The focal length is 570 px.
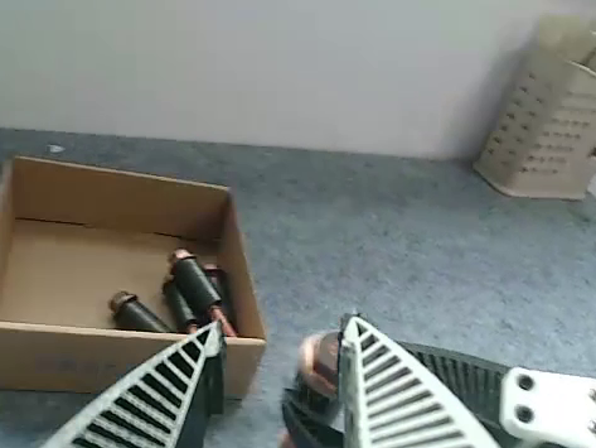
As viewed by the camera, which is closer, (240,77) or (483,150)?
(240,77)

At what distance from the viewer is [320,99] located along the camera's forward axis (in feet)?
1.974

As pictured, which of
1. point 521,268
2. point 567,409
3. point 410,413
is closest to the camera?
point 410,413

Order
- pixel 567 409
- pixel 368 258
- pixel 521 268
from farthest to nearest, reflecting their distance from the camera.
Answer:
1. pixel 521 268
2. pixel 368 258
3. pixel 567 409

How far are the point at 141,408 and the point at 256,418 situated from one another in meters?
0.239

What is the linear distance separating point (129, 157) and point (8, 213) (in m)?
0.148

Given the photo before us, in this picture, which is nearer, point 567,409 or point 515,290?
point 567,409

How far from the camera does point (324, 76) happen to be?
0.586 meters

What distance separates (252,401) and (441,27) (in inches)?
17.67

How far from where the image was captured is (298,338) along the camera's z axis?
38.2cm

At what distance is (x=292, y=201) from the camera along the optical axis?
1.678 ft

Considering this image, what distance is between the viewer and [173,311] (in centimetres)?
35.8

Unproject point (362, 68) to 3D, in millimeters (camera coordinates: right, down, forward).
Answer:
(65, -158, 600)

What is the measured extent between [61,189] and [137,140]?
0.452 ft

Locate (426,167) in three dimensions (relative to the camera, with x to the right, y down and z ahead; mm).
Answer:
(141, -62, 643)

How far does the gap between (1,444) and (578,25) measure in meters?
0.711

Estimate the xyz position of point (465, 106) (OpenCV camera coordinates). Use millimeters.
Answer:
(196, -137, 694)

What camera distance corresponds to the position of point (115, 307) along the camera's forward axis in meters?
0.338

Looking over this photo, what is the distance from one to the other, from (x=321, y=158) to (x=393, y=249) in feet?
0.458

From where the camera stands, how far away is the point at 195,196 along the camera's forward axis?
414 millimetres

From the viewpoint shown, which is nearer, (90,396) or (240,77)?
(90,396)

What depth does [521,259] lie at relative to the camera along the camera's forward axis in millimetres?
550

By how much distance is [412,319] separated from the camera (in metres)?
0.434
